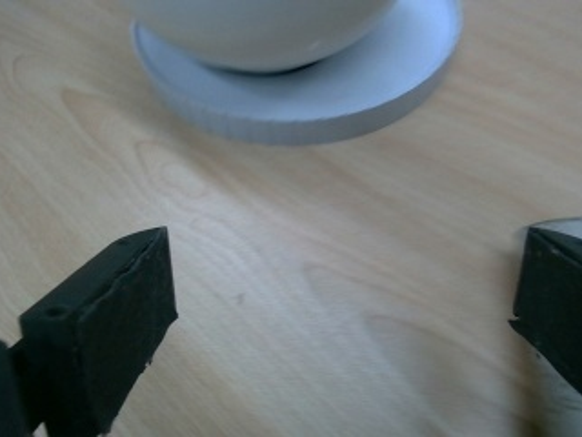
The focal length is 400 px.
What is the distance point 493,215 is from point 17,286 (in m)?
0.18

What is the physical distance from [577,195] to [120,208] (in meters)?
0.18

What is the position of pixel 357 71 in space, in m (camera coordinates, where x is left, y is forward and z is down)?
(-0.031, 0.180, -0.067)

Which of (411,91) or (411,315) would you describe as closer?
(411,315)

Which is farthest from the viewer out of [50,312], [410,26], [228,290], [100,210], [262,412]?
[410,26]

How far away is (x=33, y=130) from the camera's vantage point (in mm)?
188

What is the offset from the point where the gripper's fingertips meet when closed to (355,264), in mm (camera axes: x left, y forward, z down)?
(-9, 32, 11)

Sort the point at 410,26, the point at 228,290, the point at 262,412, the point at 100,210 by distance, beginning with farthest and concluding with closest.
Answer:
the point at 410,26 > the point at 100,210 > the point at 228,290 > the point at 262,412

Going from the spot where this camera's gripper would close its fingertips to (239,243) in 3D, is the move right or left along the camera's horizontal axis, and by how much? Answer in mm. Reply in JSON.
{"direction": "left", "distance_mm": 34}

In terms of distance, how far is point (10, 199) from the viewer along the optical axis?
169mm

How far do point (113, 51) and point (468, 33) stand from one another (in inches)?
7.56

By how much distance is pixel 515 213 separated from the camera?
151mm

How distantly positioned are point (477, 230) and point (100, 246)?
14.5 cm

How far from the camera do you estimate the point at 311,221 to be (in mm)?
154

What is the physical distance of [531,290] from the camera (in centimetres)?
8.4

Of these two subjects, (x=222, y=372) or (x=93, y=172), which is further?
(x=93, y=172)

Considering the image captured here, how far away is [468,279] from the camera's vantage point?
0.455ft

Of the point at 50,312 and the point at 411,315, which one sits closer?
the point at 50,312

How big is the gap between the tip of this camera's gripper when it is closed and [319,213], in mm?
45

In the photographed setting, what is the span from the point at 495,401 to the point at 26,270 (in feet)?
0.55

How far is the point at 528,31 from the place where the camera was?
20.9 centimetres

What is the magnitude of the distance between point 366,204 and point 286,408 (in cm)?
8.0

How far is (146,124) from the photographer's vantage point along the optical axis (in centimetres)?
18.6

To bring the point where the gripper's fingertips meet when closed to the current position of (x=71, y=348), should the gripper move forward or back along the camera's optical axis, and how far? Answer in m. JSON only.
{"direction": "back", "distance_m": 0.051}

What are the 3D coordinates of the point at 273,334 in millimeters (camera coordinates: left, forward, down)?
(6, 133, 39)

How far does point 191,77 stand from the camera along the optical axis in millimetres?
183

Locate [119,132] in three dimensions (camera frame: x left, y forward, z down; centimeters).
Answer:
(7.9, 18.5, -4.0)
